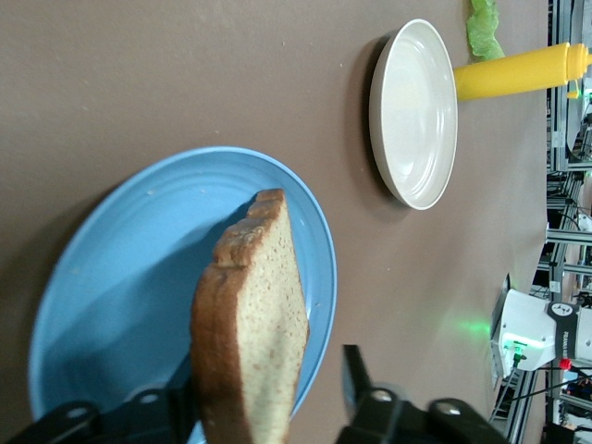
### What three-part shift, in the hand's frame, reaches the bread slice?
Roughly 0.4 inches to the left, 1.0 inches up and 0.6 inches back.

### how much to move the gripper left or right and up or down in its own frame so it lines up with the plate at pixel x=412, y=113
The sideways and vertical offset from the gripper's axis to the plate at pixel x=412, y=113 is 5.5 inches to the right and 6.6 inches up.

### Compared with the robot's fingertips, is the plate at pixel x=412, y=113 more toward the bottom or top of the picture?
The plate at pixel x=412, y=113 is closer to the top edge than the robot's fingertips.

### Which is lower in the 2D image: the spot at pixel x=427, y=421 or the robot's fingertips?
In the 2D image, the spot at pixel x=427, y=421 appears lower than the robot's fingertips.

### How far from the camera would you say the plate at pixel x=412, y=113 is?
It's 16.1 inches away.

